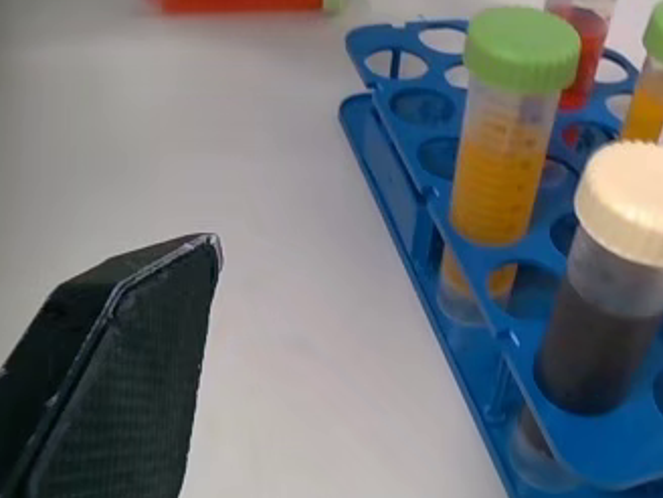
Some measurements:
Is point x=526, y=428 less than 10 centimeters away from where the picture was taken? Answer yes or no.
No
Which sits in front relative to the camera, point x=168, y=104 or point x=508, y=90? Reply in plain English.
Point x=508, y=90 is closer.
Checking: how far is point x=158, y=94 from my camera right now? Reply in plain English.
39.7 centimeters or so.
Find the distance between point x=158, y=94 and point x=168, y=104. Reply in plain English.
Best guess: 1.0 centimeters.
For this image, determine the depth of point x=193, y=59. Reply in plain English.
Somewhere near 42.1 centimeters.
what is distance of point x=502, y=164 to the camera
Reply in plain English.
24.2 centimeters.
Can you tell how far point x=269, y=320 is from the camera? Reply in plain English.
Looks like 29.9 centimeters.
